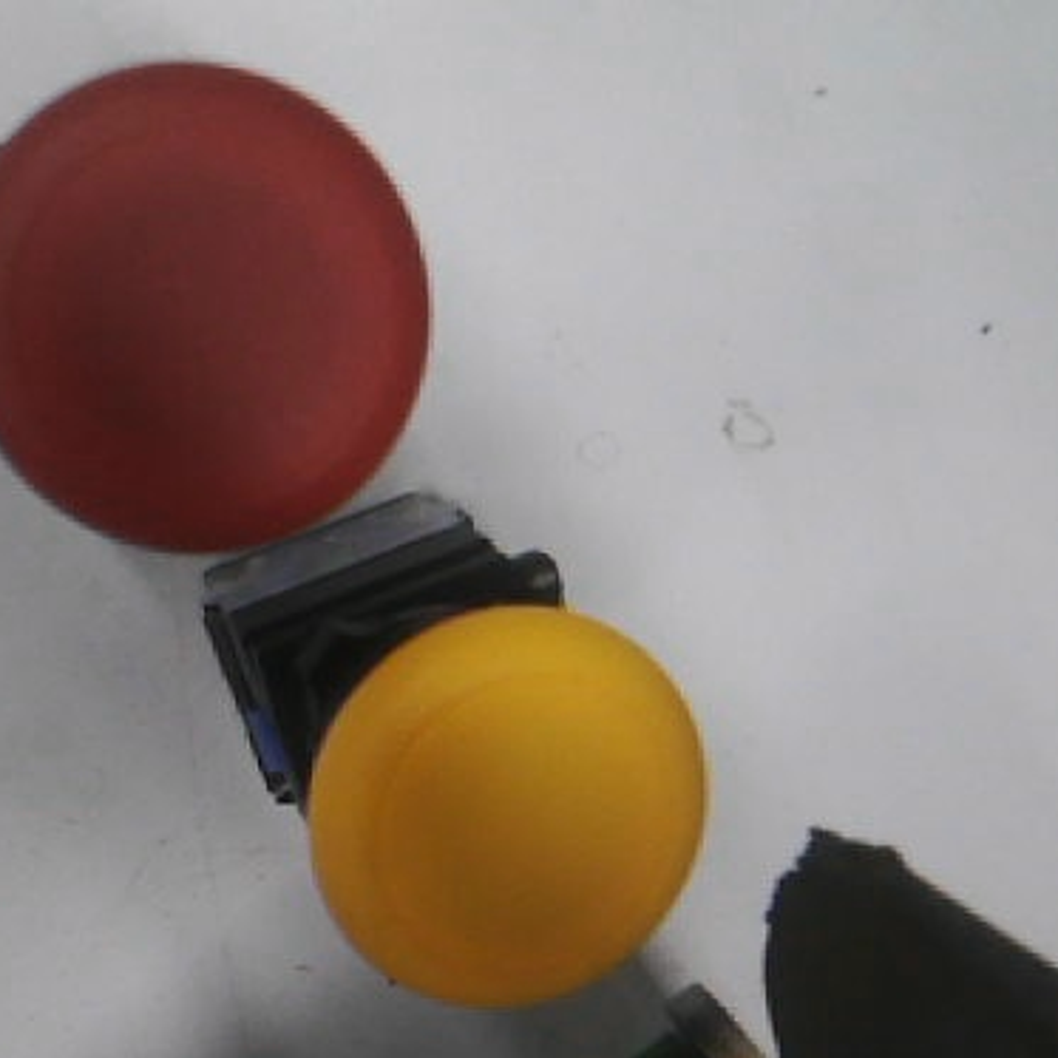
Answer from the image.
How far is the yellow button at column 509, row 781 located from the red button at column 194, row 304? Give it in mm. 50
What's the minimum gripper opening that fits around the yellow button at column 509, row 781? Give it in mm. 38
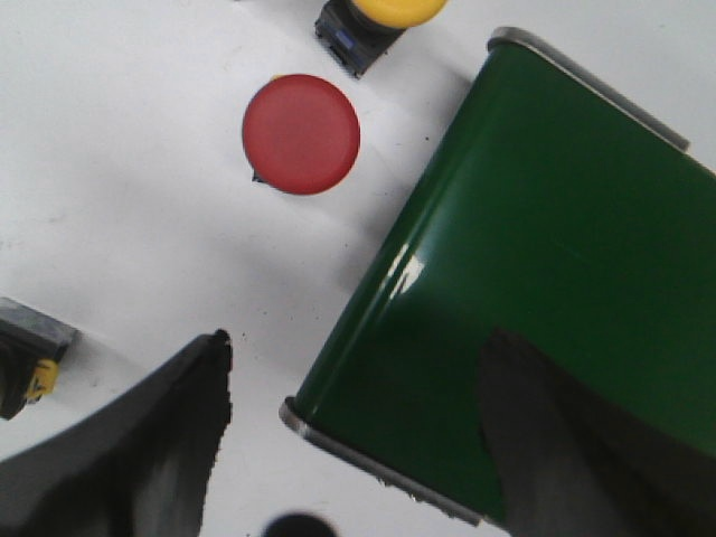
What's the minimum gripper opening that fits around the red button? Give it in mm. 38
